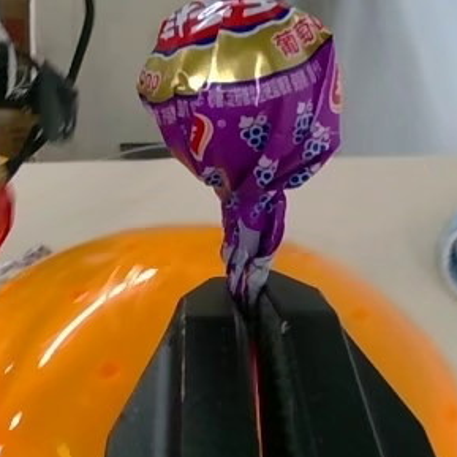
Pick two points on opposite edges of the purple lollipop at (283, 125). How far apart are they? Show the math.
Actual size ≈ 2.5 cm
Edge pixels: (188, 170), (340, 99)
Apparent size = √((340 − 188)² + (170 − 99)²) = 168 px
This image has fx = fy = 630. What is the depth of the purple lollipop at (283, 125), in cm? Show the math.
Distance = focal length × actual size ÷ apparent size = 630 × 2.5 ÷ 168 = 9.4 cm
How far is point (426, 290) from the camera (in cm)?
58.7
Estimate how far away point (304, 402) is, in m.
0.066
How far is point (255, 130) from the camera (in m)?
0.086
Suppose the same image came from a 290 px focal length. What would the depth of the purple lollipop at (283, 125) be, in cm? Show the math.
Distance = focal length × actual size ÷ apparent size = 290 × 2.5 ÷ 168 = 4.3 cm
